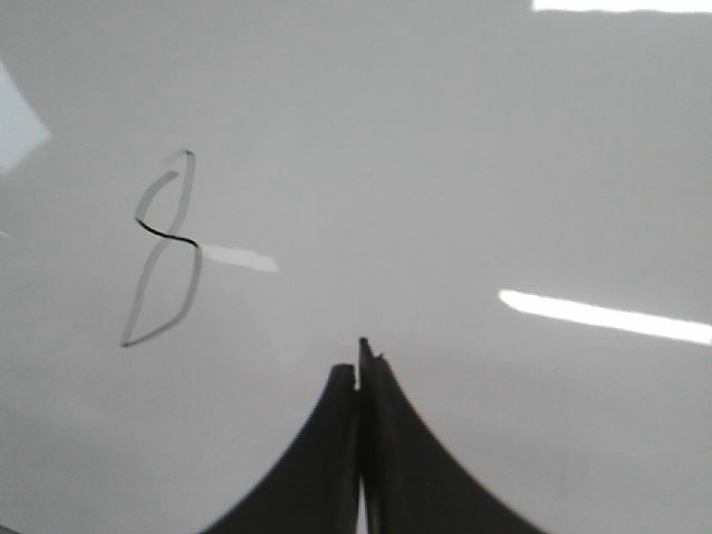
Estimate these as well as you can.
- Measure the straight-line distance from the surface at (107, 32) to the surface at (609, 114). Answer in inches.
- The distance is about 17.4 inches.
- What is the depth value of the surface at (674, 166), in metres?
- Roughly 0.336 metres from the viewpoint.
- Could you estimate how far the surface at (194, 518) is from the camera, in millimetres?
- The camera is 396 millimetres from the surface at (194, 518).
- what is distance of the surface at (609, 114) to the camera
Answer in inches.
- 14.0 inches, roughly.
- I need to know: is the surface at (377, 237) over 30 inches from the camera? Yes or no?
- no
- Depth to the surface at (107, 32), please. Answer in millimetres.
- It's 516 millimetres away.
